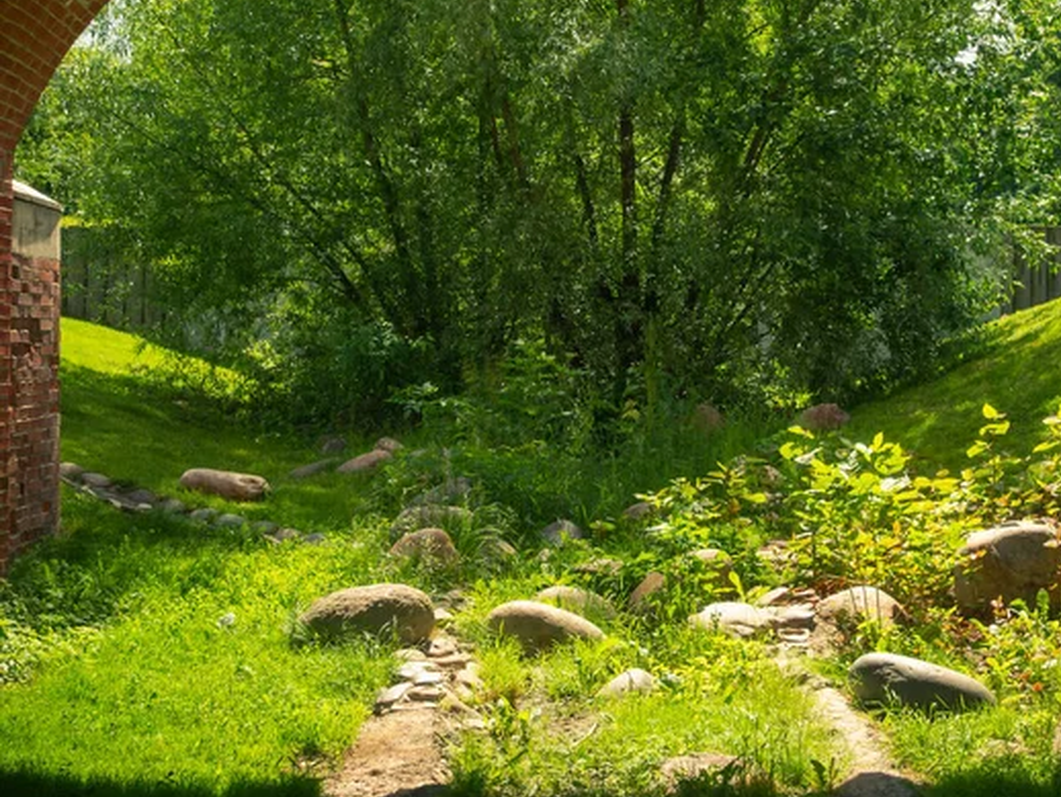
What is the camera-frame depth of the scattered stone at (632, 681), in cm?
544.9
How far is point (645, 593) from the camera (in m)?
6.656
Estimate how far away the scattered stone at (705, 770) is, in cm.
465.2
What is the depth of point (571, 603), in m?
6.570
